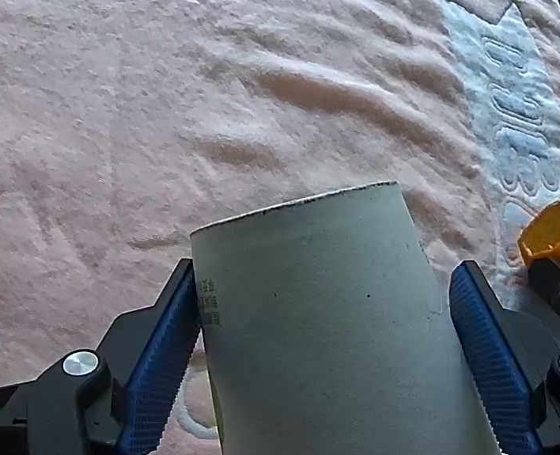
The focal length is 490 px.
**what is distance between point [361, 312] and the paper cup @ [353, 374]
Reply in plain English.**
Going straight from point [361, 312] to the paper cup @ [353, 374] covers 12 mm.

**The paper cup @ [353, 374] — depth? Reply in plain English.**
The camera depth at the paper cup @ [353, 374] is 91 mm.

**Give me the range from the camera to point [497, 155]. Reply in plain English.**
In camera coordinates, point [497, 155] has a depth of 255 mm.

